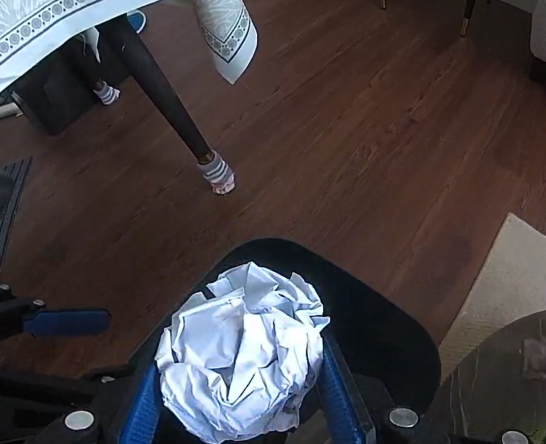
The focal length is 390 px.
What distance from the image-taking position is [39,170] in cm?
91.1

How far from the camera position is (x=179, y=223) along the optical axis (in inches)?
29.10

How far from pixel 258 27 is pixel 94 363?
1081 millimetres

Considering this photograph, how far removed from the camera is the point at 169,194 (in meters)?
0.79

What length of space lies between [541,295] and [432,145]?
382 mm

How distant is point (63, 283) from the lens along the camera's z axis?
2.276 feet

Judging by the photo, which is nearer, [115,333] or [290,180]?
[115,333]

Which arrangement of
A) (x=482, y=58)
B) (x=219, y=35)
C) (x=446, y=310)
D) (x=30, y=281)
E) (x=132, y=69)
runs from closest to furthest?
1. (x=219, y=35)
2. (x=132, y=69)
3. (x=446, y=310)
4. (x=30, y=281)
5. (x=482, y=58)

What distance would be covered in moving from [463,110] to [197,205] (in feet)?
2.16

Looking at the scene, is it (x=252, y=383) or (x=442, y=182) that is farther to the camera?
(x=442, y=182)

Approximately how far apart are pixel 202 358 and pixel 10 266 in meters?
0.86

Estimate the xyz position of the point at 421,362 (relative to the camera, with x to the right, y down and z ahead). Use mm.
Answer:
(124, 113, 289)

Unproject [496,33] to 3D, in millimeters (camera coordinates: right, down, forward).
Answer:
(751, -628, 1033)

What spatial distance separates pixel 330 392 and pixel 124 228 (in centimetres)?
72.5

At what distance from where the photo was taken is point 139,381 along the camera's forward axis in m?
0.09

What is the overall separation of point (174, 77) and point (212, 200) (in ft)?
1.64

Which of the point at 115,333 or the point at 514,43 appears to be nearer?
the point at 115,333

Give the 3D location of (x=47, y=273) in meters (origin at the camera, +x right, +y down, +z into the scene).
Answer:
(-0.468, 0.104, 0.712)

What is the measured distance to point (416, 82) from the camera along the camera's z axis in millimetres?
905

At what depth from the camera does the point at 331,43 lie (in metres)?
1.05

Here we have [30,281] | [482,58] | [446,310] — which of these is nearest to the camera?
[446,310]

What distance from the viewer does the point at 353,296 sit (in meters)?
0.33

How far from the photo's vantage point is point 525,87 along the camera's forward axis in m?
0.86
